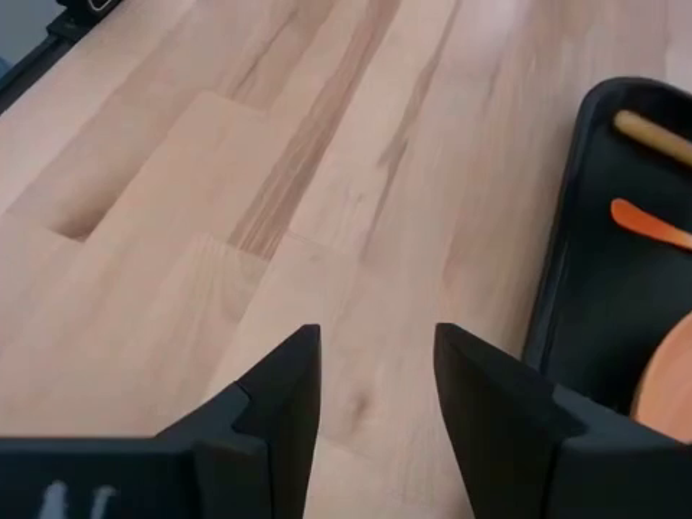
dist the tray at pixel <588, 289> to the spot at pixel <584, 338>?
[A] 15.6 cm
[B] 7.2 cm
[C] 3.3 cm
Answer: C
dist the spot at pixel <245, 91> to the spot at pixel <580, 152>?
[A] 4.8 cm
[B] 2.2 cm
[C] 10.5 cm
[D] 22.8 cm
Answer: D
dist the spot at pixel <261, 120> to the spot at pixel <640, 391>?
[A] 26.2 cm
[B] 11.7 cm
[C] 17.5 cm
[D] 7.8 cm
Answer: A
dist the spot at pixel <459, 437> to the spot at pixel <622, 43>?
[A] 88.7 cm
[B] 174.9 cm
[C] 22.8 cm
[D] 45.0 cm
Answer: D
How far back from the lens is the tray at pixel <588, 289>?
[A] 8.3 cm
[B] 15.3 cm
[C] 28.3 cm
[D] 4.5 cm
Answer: C
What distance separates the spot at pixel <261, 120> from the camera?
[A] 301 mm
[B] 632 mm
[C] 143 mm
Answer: A
